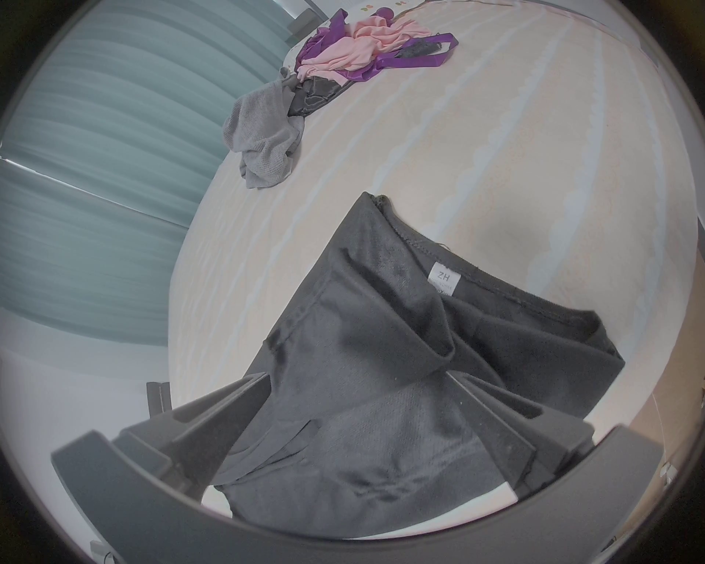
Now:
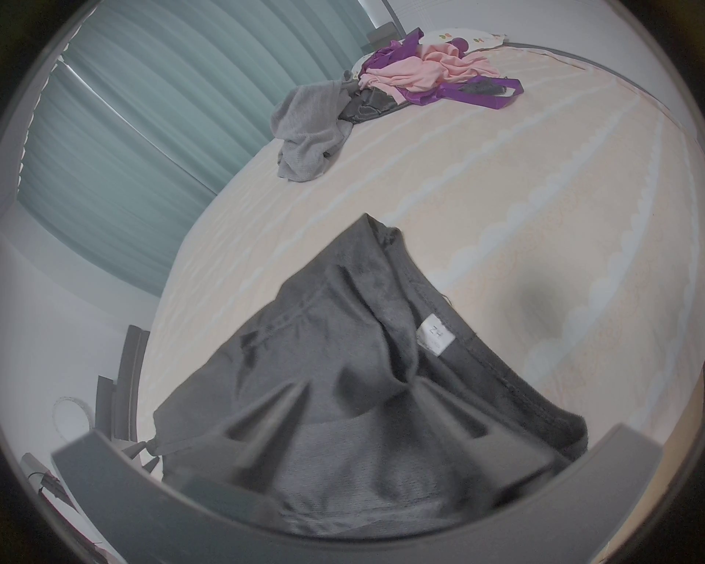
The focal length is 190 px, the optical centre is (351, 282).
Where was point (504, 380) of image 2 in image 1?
[514, 298]
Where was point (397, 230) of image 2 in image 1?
[384, 197]
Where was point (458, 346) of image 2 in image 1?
[465, 282]
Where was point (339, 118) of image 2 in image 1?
[289, 115]
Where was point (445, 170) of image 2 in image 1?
[406, 135]
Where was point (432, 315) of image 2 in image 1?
[436, 263]
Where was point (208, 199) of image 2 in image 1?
[182, 235]
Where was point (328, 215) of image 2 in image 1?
[310, 208]
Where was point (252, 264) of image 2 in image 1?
[252, 277]
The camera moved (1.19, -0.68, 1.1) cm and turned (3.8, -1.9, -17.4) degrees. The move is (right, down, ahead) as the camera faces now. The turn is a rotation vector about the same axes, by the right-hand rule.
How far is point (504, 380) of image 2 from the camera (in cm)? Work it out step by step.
Same point in image 1: (514, 298)
Lens distortion: too large to triangulate
Depth: about 7.6 cm
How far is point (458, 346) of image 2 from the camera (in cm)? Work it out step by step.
Same point in image 1: (465, 282)
Lens distortion: too large to triangulate
Depth: about 9.6 cm
